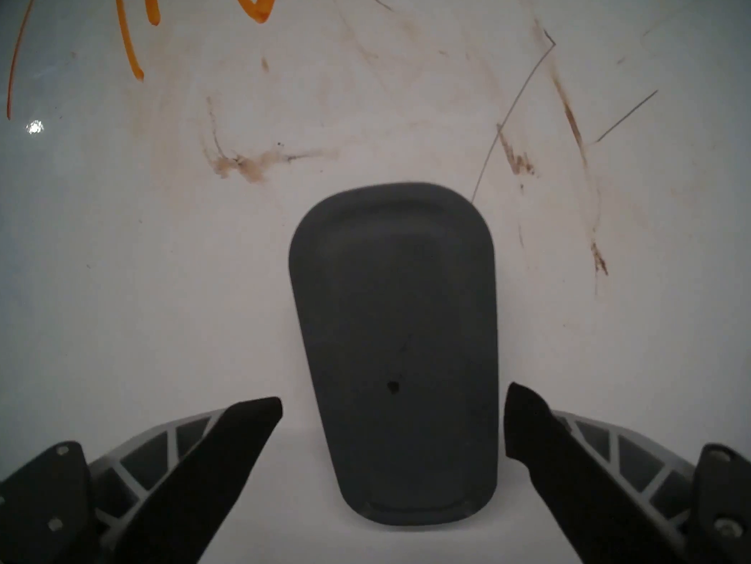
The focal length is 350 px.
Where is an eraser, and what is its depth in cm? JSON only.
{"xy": [396, 354], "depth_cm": 10.4}
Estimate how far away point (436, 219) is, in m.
0.09
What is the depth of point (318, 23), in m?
0.09
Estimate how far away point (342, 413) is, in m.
0.11
